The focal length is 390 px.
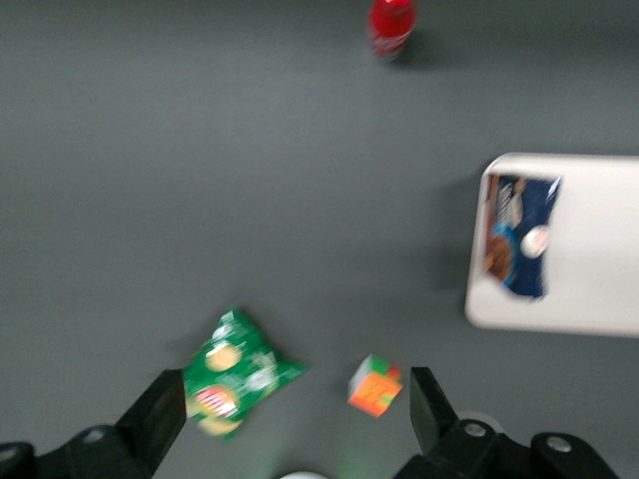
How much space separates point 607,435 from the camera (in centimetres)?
60.5

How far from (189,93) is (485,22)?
389 millimetres

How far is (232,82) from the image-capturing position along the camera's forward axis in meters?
0.506

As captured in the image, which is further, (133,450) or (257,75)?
(257,75)

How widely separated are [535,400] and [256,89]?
62.0 centimetres

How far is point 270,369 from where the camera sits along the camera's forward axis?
0.567m

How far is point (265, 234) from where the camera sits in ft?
1.813

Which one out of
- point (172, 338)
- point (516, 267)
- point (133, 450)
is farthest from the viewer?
point (172, 338)

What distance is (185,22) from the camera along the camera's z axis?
0.491 meters

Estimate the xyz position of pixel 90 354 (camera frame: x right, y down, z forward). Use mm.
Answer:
(-364, 173, 604)

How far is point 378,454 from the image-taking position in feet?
2.064

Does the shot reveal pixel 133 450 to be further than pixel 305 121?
No

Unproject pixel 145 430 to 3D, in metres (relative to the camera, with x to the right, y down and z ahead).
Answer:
(-0.054, 0.057, 0.118)

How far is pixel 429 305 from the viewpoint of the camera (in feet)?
1.888

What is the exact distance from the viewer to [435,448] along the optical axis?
0.095 metres

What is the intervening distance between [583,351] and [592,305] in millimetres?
80

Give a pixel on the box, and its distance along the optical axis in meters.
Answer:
[589,249], 0.542 meters

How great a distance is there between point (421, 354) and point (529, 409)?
0.193 metres
